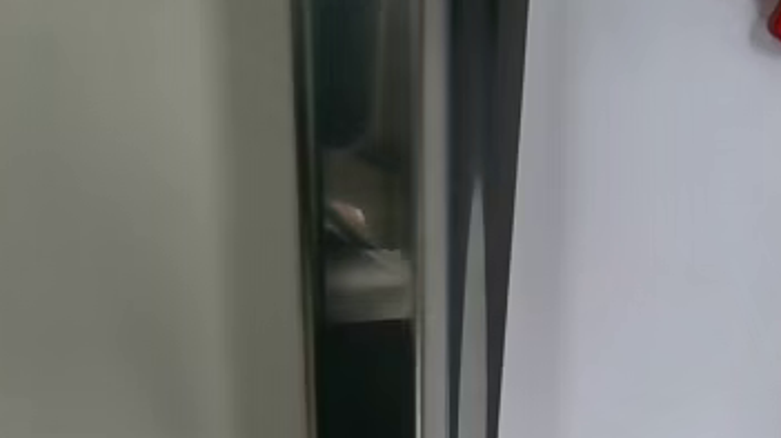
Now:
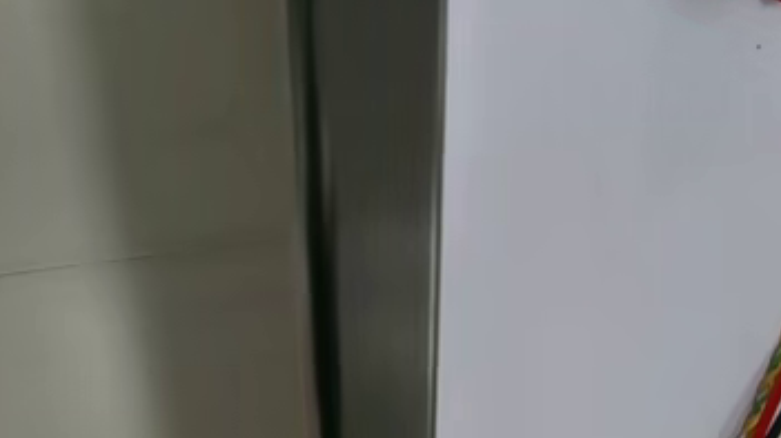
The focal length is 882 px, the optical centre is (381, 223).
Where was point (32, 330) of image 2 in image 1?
out of view
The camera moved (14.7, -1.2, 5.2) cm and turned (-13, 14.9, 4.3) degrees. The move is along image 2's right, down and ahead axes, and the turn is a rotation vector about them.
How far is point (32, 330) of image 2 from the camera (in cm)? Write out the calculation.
Same point in image 1: out of view, so can't triangulate
Estimated depth ≈ 11.8 cm
